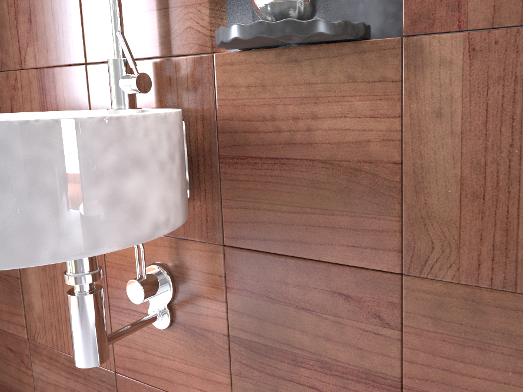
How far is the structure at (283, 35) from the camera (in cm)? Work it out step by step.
Edges: (216, 37), (369, 25)
Actual size ≈ 22.2 cm
Apparent size = √((369 - 216)² + (37 - 25)²) = 153 px
Focal length ≈ 520 px
Distance = focal length · actual size / apparent size = 520 · 22.2 / 153 = 75.5 cm
